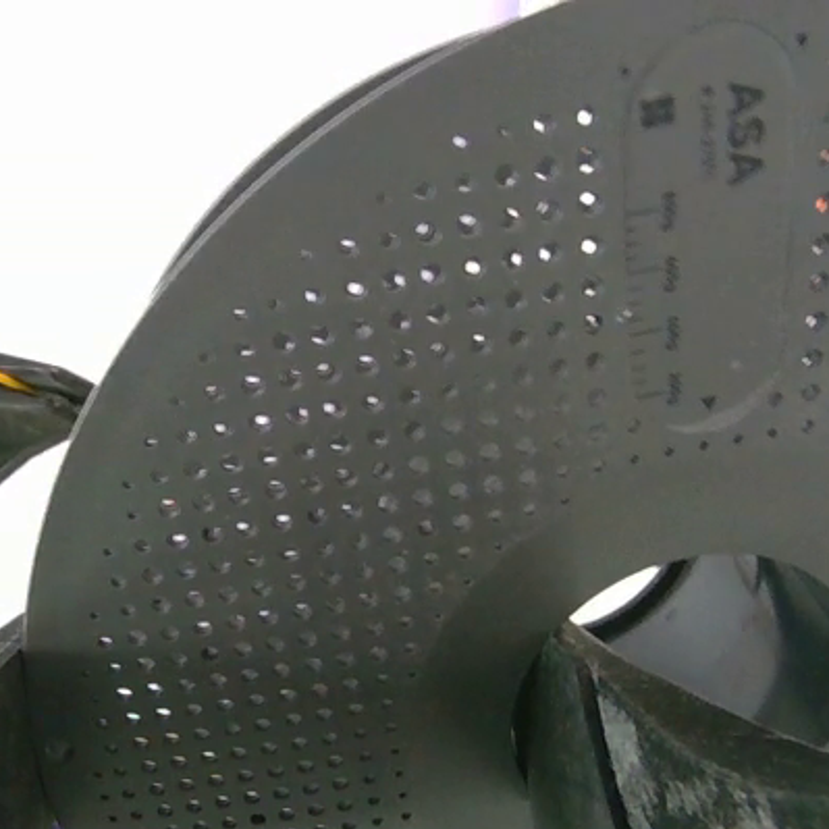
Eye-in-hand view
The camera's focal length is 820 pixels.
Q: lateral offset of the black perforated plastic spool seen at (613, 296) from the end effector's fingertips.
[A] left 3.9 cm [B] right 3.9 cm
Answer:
[B] right 3.9 cm
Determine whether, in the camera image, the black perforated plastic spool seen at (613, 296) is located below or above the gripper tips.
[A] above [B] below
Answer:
[A] above
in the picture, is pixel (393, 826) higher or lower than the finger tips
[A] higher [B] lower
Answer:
[B] lower
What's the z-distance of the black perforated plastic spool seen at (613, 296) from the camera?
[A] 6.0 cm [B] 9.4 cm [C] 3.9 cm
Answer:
[B] 9.4 cm
